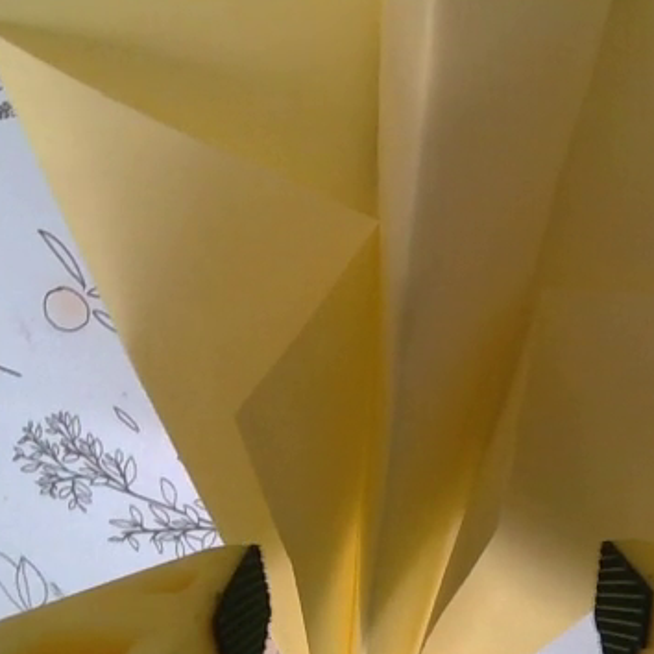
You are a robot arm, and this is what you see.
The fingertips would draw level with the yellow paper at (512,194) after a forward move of 8 millimetres.
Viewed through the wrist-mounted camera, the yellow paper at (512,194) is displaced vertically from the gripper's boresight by 48 millimetres up.
